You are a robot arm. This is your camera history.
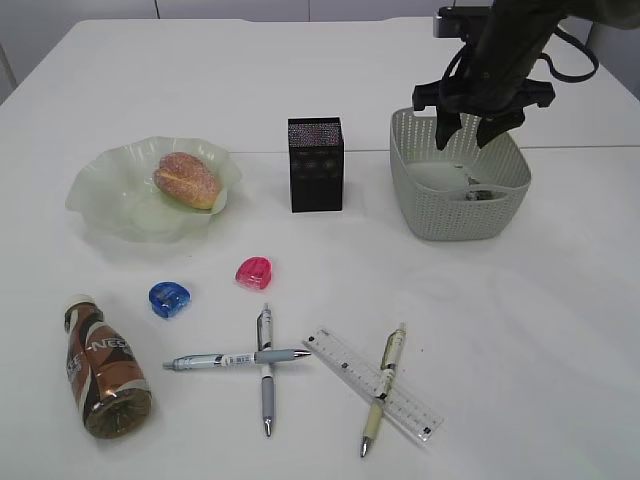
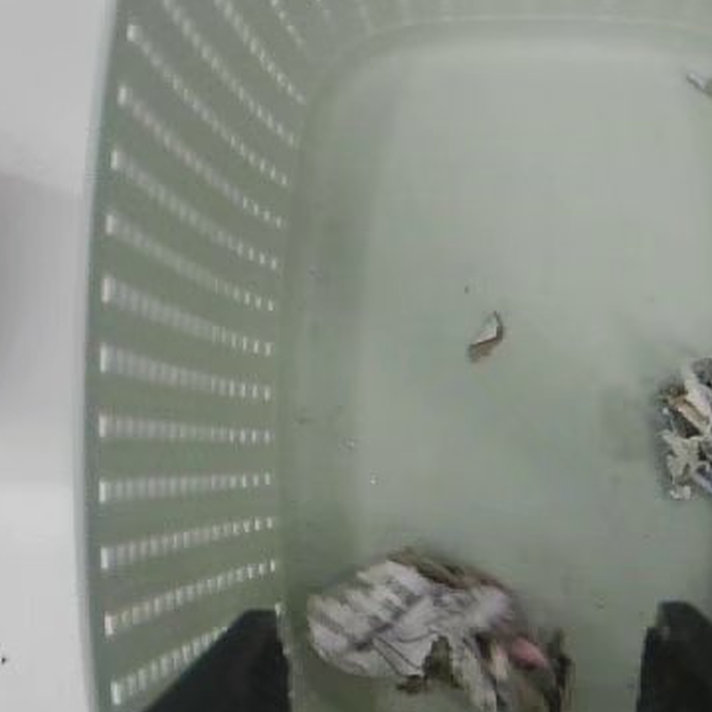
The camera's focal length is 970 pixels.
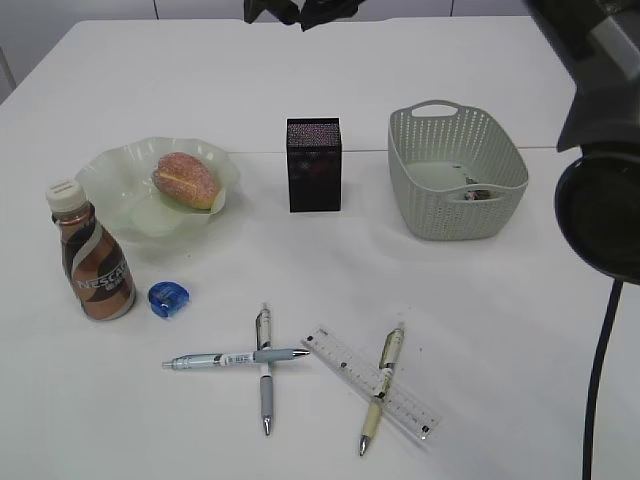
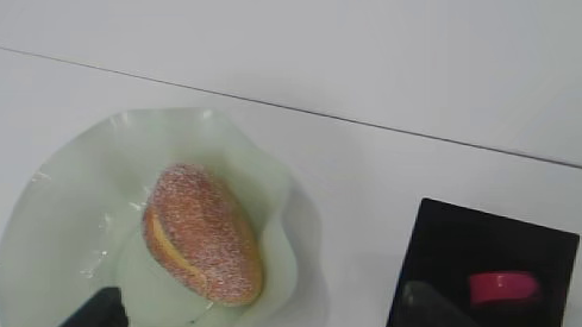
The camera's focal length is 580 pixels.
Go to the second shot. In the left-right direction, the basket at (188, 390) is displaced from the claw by 5.3 centimeters left.
